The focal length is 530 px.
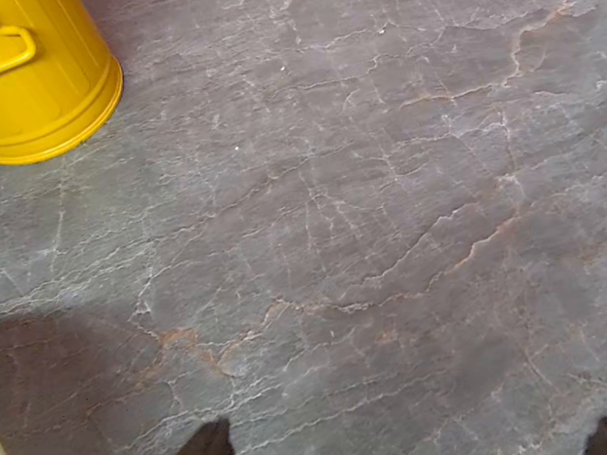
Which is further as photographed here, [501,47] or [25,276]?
[501,47]

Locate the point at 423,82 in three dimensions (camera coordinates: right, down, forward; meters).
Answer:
(0.075, -0.085, 0.319)

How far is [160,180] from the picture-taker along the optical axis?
31.2 cm

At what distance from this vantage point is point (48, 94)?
300mm

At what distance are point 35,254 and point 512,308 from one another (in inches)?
9.35

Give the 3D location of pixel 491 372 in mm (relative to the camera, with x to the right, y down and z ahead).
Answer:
(84, 59, 236)

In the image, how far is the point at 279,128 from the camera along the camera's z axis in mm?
318

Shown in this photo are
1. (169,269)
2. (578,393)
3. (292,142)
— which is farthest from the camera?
(292,142)

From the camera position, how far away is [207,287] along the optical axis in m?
0.28

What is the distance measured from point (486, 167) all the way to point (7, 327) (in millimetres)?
245

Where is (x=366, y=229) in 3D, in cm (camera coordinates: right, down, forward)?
(3.4, 0.0, 27.9)

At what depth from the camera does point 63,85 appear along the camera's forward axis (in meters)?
0.30

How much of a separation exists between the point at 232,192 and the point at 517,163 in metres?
0.16

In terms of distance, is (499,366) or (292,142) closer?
(499,366)

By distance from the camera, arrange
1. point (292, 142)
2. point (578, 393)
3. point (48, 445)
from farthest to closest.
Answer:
point (292, 142) → point (48, 445) → point (578, 393)

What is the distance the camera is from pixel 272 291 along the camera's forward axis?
0.27 metres

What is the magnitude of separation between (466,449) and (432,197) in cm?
11.5

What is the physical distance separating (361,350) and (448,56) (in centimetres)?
18.3

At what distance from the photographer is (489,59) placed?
0.32m

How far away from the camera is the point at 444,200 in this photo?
27.8cm

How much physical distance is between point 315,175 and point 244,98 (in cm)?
7.2

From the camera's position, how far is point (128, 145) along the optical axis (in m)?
0.33
